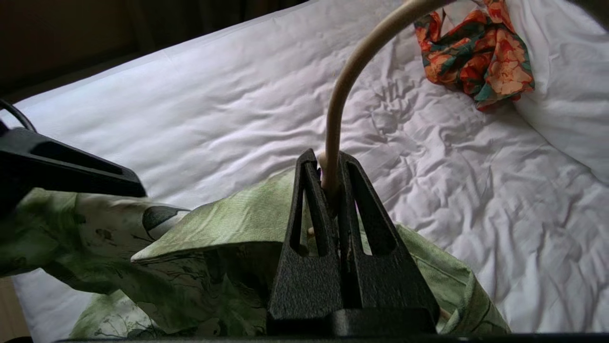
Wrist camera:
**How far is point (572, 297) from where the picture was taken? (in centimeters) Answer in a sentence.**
The camera sees point (572, 297) at a depth of 54.9 cm.

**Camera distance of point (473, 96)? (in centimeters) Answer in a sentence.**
Relative to the camera, point (473, 96) sits at a depth of 76.4 cm.

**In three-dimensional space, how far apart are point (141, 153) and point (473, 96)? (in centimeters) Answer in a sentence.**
The estimated distance from point (473, 96) to point (141, 153) is 76.5 cm.

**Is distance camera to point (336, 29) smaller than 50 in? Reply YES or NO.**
YES

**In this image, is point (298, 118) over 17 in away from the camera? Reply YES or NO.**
YES

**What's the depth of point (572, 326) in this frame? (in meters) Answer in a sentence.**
Point (572, 326) appears at a camera distance of 0.526 m.

